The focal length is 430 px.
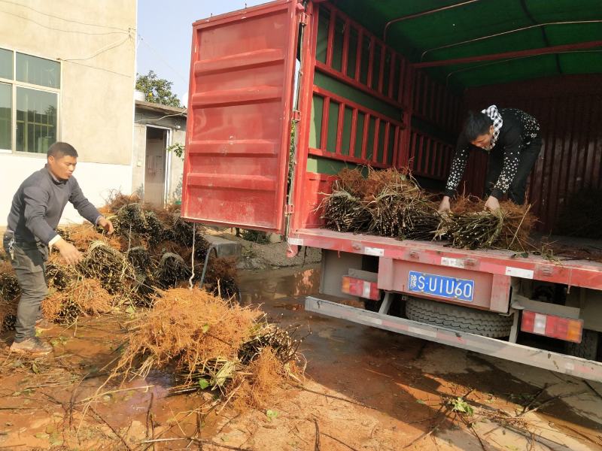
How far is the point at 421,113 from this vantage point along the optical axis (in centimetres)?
563

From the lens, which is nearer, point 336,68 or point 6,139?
point 336,68

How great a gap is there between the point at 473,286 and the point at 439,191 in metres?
3.80

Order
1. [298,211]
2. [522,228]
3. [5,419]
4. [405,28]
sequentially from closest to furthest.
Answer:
[5,419] → [522,228] → [298,211] → [405,28]

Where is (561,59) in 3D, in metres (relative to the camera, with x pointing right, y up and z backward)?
(3.34, 2.12, -5.48)

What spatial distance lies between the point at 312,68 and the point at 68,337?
322 centimetres

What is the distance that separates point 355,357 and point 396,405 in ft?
2.90

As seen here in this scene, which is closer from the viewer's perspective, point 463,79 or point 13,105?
point 463,79

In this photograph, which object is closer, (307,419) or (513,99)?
(307,419)

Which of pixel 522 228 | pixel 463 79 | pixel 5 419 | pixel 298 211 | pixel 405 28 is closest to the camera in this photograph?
pixel 5 419

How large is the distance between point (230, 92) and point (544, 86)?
4.82 m

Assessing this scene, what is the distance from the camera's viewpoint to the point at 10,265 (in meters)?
4.32

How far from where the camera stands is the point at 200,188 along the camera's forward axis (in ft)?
13.8

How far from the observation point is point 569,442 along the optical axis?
8.36 feet

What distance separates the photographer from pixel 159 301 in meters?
2.88

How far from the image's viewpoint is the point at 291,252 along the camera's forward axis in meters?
3.60

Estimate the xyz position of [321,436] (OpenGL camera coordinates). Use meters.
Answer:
(0.12, -1.22, -2.48)

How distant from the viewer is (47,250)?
12.0ft

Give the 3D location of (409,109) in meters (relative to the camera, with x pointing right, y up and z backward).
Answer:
(1.33, 1.42, -5.25)

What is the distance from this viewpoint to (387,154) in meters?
4.99

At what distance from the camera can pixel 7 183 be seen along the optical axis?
735cm

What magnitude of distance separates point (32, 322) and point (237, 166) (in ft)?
6.98

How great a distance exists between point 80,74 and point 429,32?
6.80 meters
